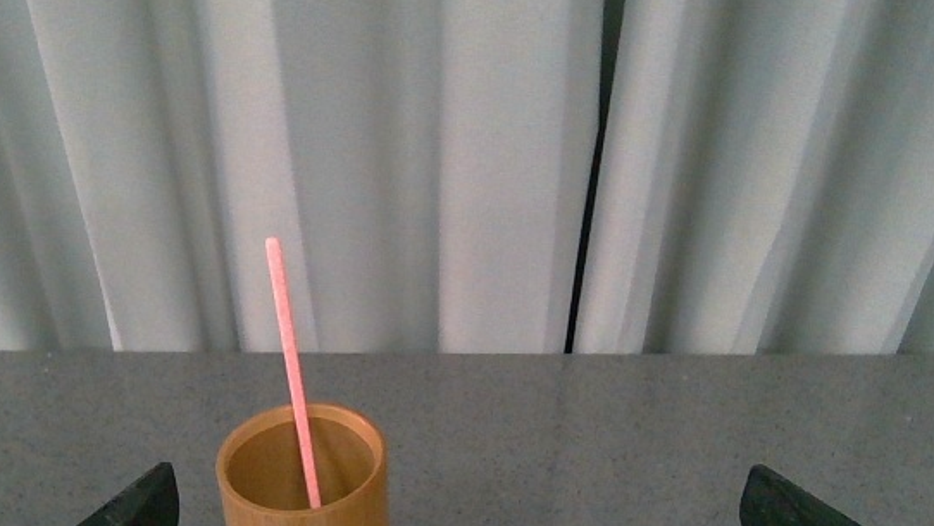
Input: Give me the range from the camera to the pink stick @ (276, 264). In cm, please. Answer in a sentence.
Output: From the viewpoint of this photo, the pink stick @ (276, 264) is 34.9 cm away.
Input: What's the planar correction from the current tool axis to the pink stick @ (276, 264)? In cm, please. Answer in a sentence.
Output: The in-plane displacement from the gripper axis to the pink stick @ (276, 264) amounts to 6.7 cm left and 7.7 cm down.
